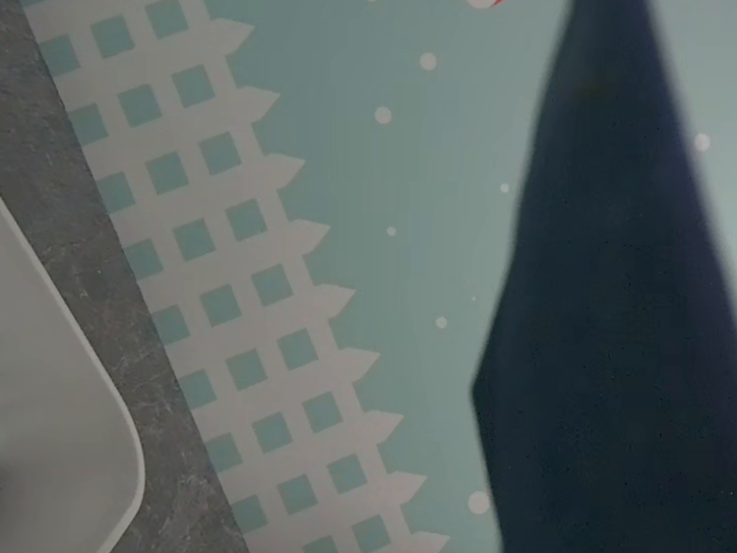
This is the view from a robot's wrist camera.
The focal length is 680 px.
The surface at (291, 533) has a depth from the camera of 0.69 m.
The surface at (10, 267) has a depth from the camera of 0.43 m.
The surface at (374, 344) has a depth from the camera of 0.69 m.
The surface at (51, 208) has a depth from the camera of 0.61 m.
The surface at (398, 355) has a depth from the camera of 0.68 m.
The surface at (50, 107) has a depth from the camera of 0.68 m.
